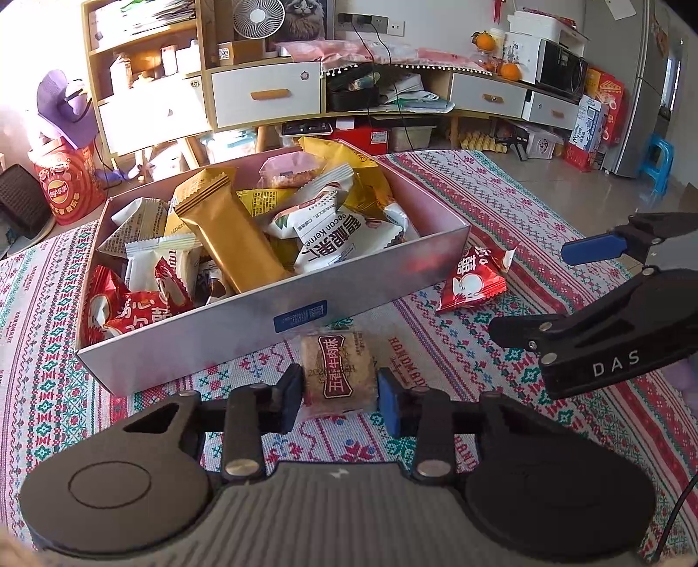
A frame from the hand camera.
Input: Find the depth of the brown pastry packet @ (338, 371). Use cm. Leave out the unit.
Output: 14.8
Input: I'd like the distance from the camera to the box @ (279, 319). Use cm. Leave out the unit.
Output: 17.3
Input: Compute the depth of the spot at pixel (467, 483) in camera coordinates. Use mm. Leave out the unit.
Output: 53
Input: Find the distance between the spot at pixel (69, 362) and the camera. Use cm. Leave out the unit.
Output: 17.2
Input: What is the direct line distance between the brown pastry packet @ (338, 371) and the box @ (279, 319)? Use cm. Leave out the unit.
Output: 4.6
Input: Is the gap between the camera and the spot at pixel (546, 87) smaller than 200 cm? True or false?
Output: true
